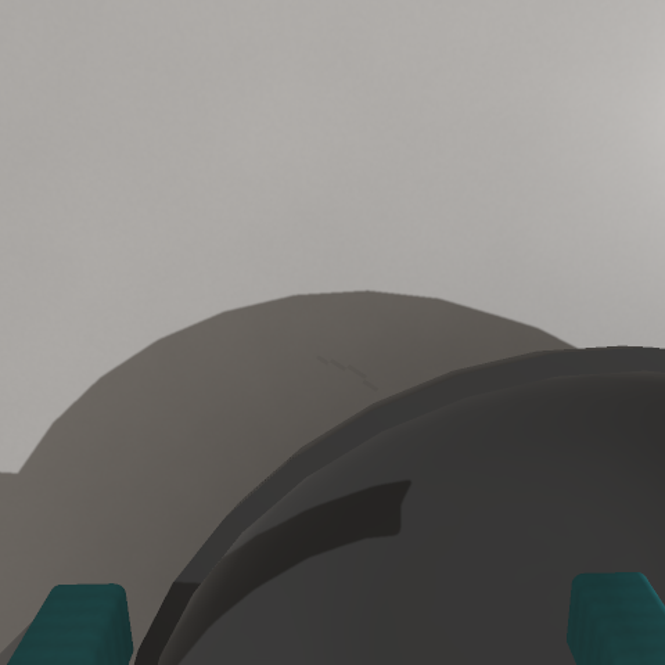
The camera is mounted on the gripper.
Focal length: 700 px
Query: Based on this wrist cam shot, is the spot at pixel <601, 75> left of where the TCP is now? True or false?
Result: False.
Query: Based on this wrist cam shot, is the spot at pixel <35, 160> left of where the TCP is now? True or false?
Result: True.
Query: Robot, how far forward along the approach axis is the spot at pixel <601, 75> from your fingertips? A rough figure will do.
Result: 3 cm.
